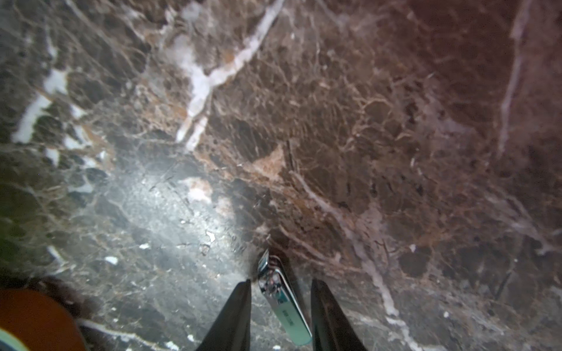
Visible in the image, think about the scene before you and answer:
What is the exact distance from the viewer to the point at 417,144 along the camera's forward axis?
0.275 feet

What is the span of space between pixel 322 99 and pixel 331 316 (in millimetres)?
77

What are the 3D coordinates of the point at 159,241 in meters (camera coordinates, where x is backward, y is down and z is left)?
(-0.098, 0.029, 0.059)

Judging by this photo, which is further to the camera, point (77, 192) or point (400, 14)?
point (77, 192)

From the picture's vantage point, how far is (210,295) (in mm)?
106

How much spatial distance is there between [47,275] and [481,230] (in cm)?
22.2

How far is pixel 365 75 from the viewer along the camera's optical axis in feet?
0.253

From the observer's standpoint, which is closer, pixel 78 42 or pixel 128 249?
pixel 78 42

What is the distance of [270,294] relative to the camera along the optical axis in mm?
94

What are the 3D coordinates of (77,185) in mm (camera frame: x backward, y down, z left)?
(-91, 2, 93)

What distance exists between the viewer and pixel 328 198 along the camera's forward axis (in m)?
0.091

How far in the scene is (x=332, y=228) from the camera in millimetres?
95

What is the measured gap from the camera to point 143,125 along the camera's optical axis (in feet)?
0.274

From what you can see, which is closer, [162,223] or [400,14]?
[400,14]

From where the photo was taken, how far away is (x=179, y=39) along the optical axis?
75 mm

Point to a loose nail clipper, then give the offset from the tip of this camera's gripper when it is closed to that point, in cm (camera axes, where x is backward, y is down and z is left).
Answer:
(283, 301), offset (-0.1, 0.4, -0.2)

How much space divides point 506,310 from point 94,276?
222 mm

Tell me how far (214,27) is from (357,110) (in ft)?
0.207
